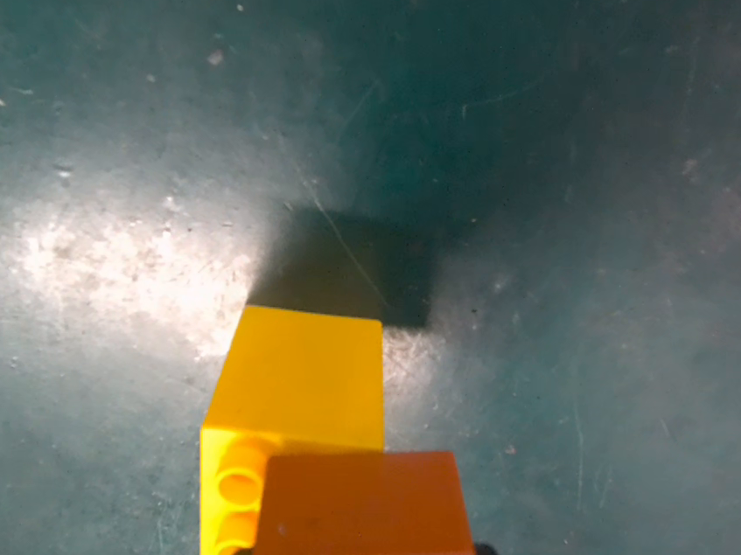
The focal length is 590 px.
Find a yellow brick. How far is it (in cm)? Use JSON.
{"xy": [296, 399], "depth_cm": 10.7}
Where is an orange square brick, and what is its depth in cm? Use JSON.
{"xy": [366, 541], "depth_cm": 8.1}
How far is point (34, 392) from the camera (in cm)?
14.7
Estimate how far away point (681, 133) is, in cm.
11.7
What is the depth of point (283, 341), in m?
0.122
